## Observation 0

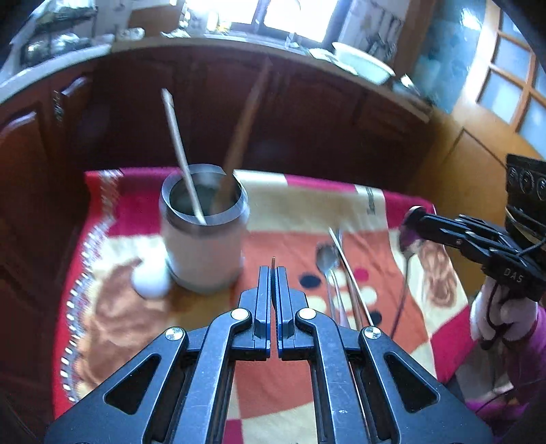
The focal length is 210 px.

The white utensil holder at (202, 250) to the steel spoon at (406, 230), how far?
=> 7.0 inches
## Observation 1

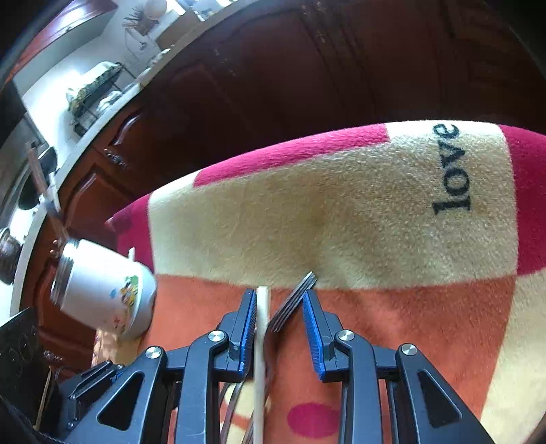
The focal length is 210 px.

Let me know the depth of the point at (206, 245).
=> 6.9 inches
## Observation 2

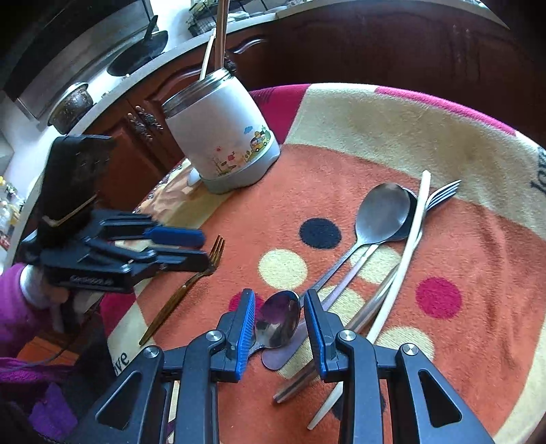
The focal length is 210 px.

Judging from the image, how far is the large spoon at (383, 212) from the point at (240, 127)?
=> 6.0 inches
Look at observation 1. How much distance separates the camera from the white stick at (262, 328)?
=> 4.8 inches
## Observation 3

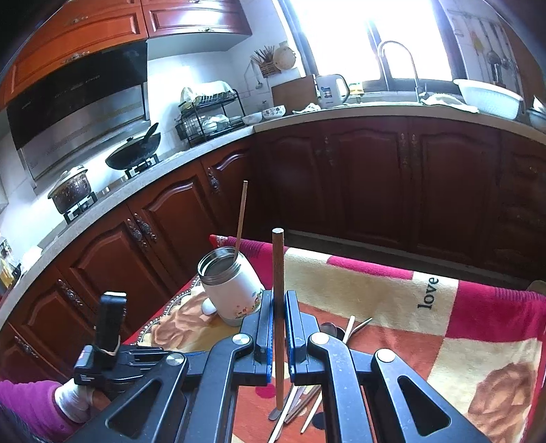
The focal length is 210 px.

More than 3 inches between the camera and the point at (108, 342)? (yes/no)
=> Yes
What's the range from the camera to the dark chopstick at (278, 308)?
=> 4.1 inches
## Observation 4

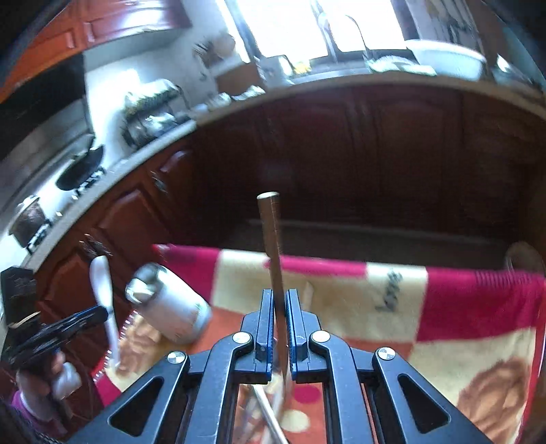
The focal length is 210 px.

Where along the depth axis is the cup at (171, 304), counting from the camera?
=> 11.2 inches
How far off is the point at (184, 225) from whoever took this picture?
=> 40.0 inches
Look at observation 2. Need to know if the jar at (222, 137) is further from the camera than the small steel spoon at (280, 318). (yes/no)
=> Yes
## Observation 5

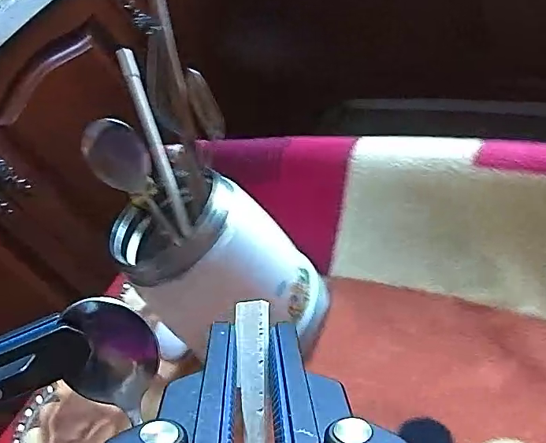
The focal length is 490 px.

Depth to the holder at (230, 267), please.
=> 10.7 inches
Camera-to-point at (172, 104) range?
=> 10.9 inches
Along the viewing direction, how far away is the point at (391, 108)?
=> 49.6 inches
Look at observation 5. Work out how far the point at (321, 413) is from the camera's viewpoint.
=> 3.5 inches
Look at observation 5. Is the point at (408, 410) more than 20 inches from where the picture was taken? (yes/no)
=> No
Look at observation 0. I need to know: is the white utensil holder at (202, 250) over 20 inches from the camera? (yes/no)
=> No
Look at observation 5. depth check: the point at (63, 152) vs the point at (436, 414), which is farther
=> The point at (63, 152)
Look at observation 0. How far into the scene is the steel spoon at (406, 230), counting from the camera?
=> 5.5 inches
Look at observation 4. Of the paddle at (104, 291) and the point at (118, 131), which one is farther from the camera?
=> The point at (118, 131)
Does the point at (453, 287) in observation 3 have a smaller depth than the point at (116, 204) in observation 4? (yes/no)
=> Yes
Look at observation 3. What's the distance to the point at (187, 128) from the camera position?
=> 52.3 inches
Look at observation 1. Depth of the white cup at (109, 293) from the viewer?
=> 6.6 inches
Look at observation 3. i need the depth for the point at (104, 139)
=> 36.3 inches
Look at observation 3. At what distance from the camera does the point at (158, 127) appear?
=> 48.0 inches
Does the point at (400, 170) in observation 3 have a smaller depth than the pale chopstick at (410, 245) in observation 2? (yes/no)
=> No
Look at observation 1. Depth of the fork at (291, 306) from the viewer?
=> 5.2 inches
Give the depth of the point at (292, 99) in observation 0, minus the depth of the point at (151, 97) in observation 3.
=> -11.4 inches
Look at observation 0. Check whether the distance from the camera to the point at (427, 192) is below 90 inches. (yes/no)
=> Yes
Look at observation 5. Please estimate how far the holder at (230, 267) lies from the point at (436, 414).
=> 5.8 inches
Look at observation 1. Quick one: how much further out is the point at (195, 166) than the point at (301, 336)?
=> 35.3 inches
